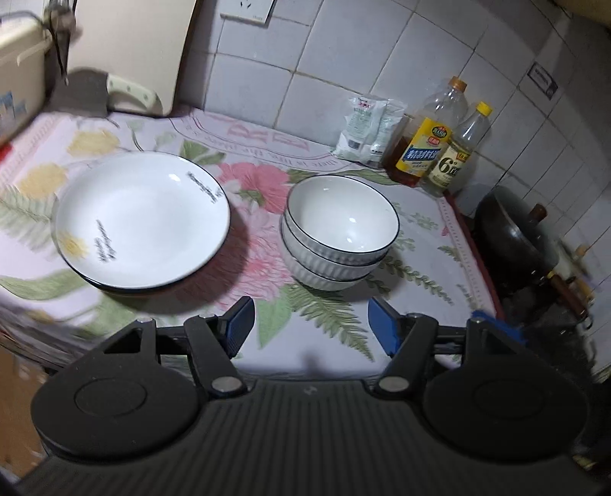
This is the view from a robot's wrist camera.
At which pixel can you see the dark wok, and how far away, in inches? If something is missing from the image, reply NOT_FOUND. <512, 237>, 19 inches
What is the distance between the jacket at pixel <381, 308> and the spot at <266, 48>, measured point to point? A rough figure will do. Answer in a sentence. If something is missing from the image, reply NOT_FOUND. NOT_FOUND
